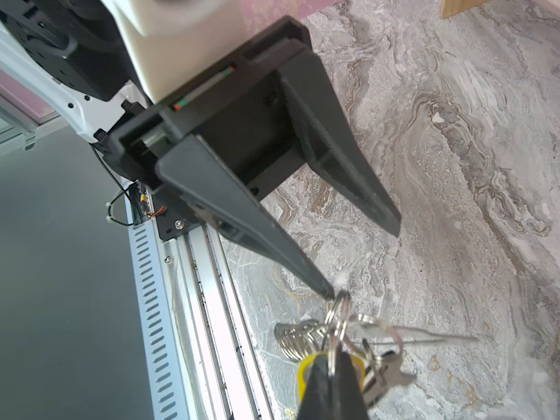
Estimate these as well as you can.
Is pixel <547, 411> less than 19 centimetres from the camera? no
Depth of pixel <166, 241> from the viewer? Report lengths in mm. 520 millimetres
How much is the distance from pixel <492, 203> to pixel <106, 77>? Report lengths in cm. 44.5 centimetres
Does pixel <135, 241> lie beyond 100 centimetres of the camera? no
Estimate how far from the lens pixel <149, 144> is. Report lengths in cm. 14.5 centimetres
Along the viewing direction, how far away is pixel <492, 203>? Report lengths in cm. 39.3 centimetres
